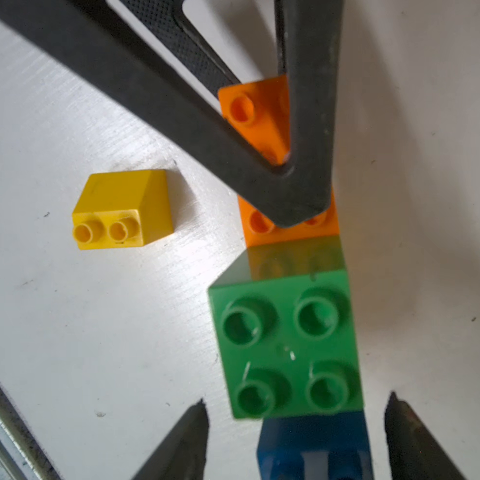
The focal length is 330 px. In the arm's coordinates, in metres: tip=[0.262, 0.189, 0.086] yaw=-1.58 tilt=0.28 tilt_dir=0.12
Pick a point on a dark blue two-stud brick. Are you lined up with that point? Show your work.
Dark blue two-stud brick: at (315, 457)
Where the gripper would land: (290, 426)
Gap right in the image ≈ 0.007 m
Gap up in the image ≈ -0.003 m
Image right, in the arm's axes = (cos(yaw), sin(yaw)) = (cos(-1.58), sin(-1.58)) = (-0.009, -1.000)
Image up, in the arm's axes = (-sin(yaw), cos(yaw)) = (1.000, -0.009)
Move = gap right * image right + gap up * image up = 0.007 * (-0.009, -1.000) + (-0.003) * (1.000, -0.009) = (-0.003, -0.007) m
New position = tip + move = (0.262, 0.189) + (-0.003, -0.007) = (0.259, 0.182) m
Distance to move = sqrt((-0.003)^2 + (-0.007)^2) = 0.008 m
Lined up (within 0.02 m)? 0.008 < 0.02, so yes
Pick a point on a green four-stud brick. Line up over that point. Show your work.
Green four-stud brick: at (287, 347)
Where the gripper would land: (290, 426)
Gap right in the image ≈ 0.000 m
Gap up in the image ≈ 0.030 m
Image right, in the arm's axes = (cos(yaw), sin(yaw)) = (cos(-1.58), sin(-1.58)) = (-0.009, -1.000)
Image up, in the arm's axes = (-sin(yaw), cos(yaw)) = (1.000, -0.009)
Move = gap right * image right + gap up * image up = 0.000 * (-0.009, -1.000) + 0.030 * (1.000, -0.009) = (0.030, 0.000) m
New position = tip + move = (0.262, 0.189) + (0.030, 0.000) = (0.292, 0.189) m
Distance to move = sqrt(0.030^2 + 0.000^2) = 0.030 m
Lined up already (within 0.02 m)? 0.030 >= 0.02, so no
